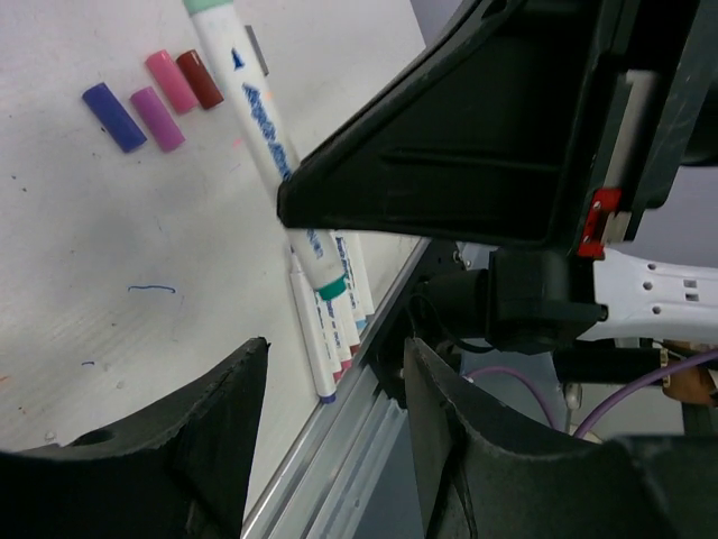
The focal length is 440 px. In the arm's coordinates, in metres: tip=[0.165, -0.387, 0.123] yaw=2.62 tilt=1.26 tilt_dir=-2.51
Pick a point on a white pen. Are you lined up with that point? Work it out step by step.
White pen: at (228, 47)
Going straight down, the gripper lands at: (164, 351)
Offset right in the image ≈ -0.057 m, after correcting for the viewing angle (in raw pixels, the point is right of the landing spot)
Offset up in the image ≈ 0.076 m
Image right, in the arm's axes = (cos(yaw), sin(yaw)) = (cos(2.62), sin(2.62)) = (-0.867, 0.498)
Image up, in the arm's axes = (-sin(yaw), cos(yaw)) = (-0.498, -0.867)
Move = offset right × image right + offset up × image up = -0.057 × (-0.867, 0.498) + 0.076 × (-0.498, -0.867) = (0.012, -0.094) m
Target = tip + move = (0.165, -0.387) + (0.012, -0.094) = (0.177, -0.481) m
Length of the move = √(0.012² + (-0.094)²) = 0.095 m
Lined up (within 0.02 m)? 0.095 ≥ 0.02, so no
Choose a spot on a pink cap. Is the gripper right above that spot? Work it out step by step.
Pink cap: at (163, 67)
Going straight down, the gripper lands at: (164, 351)
Offset right in the image ≈ -0.022 m
Offset up in the image ≈ 0.144 m
Image right, in the arm's axes = (cos(yaw), sin(yaw)) = (cos(2.62), sin(2.62)) = (-0.867, 0.498)
Image up, in the arm's axes = (-sin(yaw), cos(yaw)) = (-0.498, -0.867)
Move = offset right × image right + offset up × image up = -0.022 × (-0.867, 0.498) + 0.144 × (-0.498, -0.867) = (-0.053, -0.136) m
Target = tip + move = (0.165, -0.387) + (-0.053, -0.136) = (0.112, -0.523) m
Length of the move = √((-0.053)² + (-0.136)²) = 0.146 m
Lined up (within 0.02 m)? 0.146 ≥ 0.02, so no
